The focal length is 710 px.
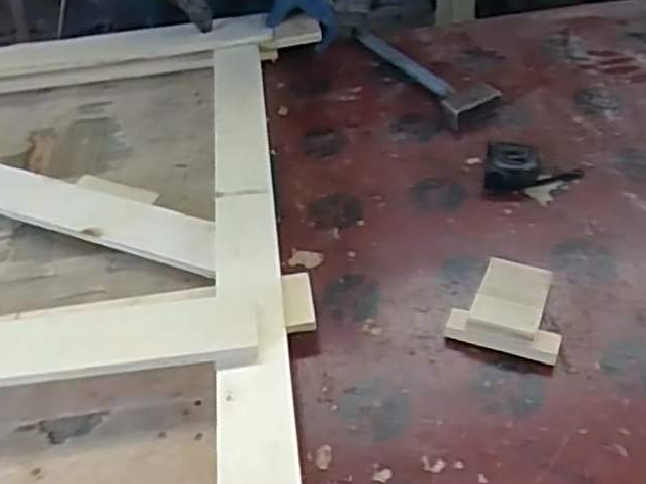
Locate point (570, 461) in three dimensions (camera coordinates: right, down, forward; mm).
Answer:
(223, 197, 633)

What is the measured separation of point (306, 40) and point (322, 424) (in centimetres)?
63.8

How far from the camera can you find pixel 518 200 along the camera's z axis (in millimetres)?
869

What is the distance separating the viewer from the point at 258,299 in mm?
724

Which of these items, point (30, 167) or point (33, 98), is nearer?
point (30, 167)

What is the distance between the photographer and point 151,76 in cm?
111.8

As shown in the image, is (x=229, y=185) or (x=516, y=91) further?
(x=516, y=91)

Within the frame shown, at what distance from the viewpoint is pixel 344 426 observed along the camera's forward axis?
678 mm

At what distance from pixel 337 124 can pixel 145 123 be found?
28.4 centimetres

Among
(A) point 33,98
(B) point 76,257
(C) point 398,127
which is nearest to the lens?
(B) point 76,257

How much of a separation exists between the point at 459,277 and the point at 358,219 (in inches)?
5.96

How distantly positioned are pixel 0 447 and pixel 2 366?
0.08 m

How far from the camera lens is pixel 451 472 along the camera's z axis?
0.64 m

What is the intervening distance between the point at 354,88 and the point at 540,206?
0.36 m

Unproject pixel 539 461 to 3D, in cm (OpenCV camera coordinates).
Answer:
(19.4, 19.6, 63.1)

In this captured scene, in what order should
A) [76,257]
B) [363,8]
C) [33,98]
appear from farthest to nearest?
[363,8] > [33,98] > [76,257]

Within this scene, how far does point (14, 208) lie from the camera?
3.001 feet

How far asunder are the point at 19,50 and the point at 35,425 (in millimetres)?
694

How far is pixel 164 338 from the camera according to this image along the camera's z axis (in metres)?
0.69

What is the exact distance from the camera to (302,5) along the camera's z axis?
1.13 meters

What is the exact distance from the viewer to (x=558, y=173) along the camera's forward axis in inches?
35.04

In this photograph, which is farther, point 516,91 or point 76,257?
point 516,91

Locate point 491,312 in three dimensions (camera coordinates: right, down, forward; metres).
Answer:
(0.172, 0.073, 0.720)
